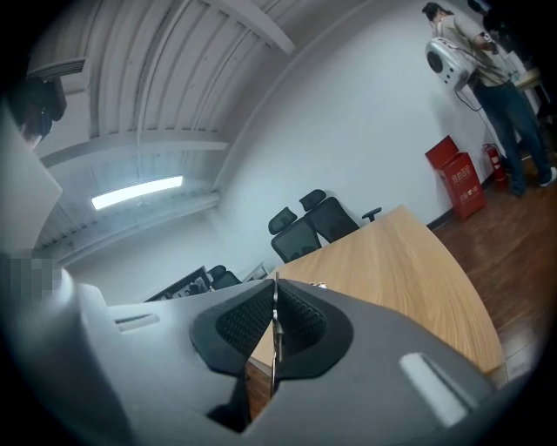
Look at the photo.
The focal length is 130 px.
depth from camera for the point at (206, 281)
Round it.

193 cm

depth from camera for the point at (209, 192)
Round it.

218 cm

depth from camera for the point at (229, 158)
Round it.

173 cm

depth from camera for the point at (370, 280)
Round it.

33 cm

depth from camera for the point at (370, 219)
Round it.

111 cm

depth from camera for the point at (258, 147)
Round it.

149 cm

